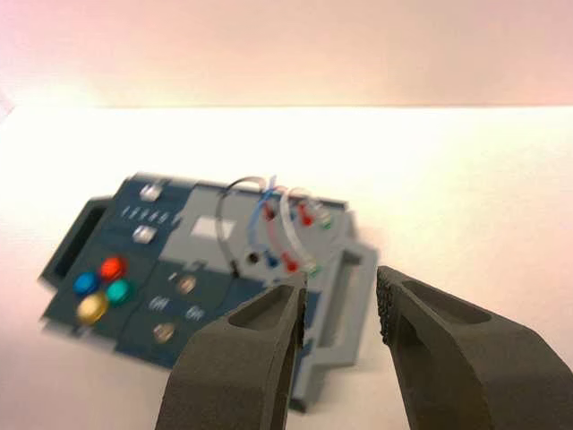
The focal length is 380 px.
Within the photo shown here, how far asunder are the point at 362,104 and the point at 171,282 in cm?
39.0

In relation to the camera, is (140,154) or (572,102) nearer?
(572,102)

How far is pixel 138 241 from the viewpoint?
47.1cm

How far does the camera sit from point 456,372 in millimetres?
76

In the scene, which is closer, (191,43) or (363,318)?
(363,318)

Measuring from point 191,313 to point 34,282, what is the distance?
0.32 meters

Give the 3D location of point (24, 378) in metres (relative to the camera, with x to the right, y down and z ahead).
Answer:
(-0.335, 0.211, 0.514)

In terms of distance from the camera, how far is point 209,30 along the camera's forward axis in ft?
1.82

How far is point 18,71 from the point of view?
73.4 cm

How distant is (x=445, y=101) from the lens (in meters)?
0.56

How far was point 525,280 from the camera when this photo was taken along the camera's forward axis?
41.5 centimetres

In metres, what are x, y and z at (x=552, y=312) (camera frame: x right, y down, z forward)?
(0.291, 0.107, 0.390)

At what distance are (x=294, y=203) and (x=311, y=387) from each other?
0.645 feet

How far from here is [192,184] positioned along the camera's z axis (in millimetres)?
497

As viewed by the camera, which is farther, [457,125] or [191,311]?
[457,125]

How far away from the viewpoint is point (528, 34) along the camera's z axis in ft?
1.47

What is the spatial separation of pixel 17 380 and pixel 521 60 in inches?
30.58

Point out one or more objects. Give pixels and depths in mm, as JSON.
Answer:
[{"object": "dark socket", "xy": [253, 258], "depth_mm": 418}]
